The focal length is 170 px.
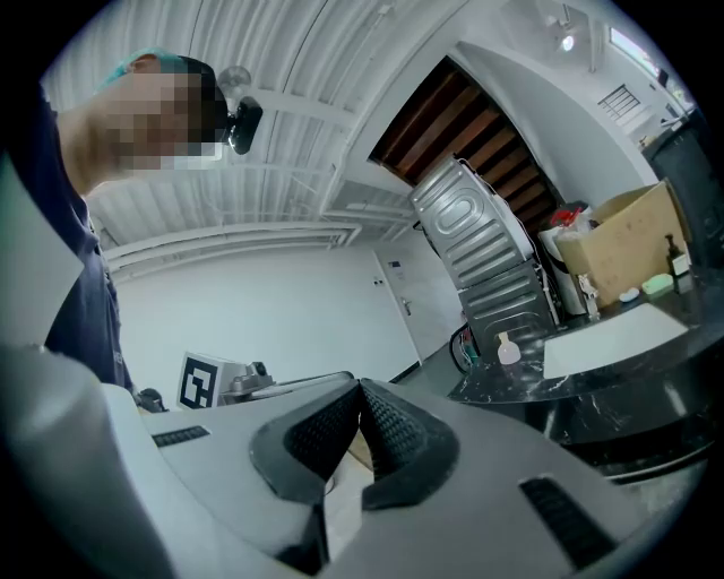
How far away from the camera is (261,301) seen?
179.1 centimetres

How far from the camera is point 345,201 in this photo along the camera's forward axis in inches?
84.14

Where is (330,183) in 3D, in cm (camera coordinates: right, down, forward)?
(-30.8, -106.8, 150.4)

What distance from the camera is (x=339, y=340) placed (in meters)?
2.062

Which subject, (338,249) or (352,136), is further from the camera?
(338,249)

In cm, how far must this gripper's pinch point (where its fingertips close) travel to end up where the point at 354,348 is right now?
211.4

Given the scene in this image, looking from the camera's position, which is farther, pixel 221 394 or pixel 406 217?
pixel 406 217

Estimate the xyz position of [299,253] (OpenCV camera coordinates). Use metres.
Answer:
(-0.860, -0.525, 2.229)

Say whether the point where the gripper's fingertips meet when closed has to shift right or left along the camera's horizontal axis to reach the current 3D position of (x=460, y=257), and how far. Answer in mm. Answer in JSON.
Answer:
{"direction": "right", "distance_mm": 649}

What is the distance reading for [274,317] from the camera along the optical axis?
1802 mm

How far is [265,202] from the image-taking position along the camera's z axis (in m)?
1.684

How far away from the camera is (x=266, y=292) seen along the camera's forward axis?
1.849m

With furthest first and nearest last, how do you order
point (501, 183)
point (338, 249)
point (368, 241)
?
point (368, 241) → point (338, 249) → point (501, 183)

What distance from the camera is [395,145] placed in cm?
137.1

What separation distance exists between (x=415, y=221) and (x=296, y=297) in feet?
7.472

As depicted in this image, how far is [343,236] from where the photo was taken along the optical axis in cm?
241.6

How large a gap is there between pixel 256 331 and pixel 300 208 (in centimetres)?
157.3

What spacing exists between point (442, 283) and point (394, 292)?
4.575ft

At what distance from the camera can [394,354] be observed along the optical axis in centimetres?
234.2

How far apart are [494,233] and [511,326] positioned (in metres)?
0.558

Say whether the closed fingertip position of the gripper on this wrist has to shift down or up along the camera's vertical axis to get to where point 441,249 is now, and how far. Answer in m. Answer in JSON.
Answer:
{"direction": "up", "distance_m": 0.351}

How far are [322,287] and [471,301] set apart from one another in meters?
1.726

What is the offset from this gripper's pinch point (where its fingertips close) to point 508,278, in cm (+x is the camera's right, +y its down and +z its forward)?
(84.3, -13.1, 69.7)

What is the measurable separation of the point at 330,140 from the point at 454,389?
81.24 inches

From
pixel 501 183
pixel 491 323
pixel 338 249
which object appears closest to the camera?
pixel 491 323

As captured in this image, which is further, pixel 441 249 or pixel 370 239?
pixel 370 239

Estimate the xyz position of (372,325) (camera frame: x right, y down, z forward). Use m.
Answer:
(0.147, 0.459, 2.359)
